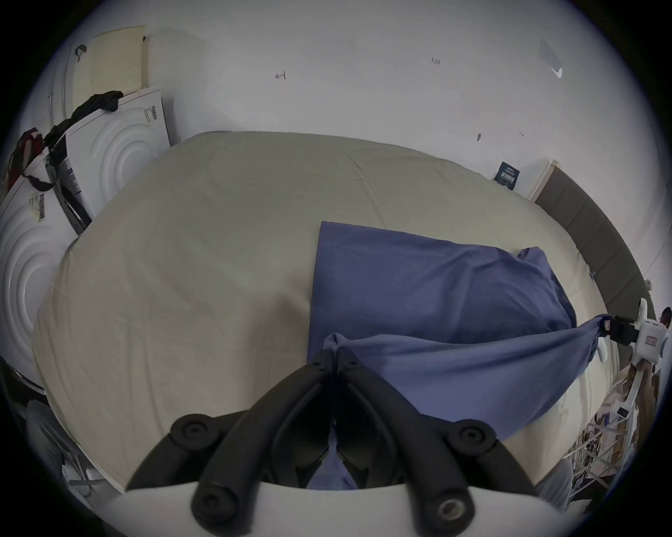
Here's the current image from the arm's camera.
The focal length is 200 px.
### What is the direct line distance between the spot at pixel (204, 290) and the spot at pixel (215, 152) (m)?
Roughly 0.543 meters in a straight line.

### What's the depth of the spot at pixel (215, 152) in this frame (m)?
Looks like 0.494 meters.

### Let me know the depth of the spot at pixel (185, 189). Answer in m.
That's 0.349 meters.

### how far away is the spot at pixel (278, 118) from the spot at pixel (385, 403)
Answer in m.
1.031 meters or so.

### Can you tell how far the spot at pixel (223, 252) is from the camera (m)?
Its depth is about 0.255 meters.

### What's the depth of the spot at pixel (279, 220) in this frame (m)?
Roughly 0.308 meters.

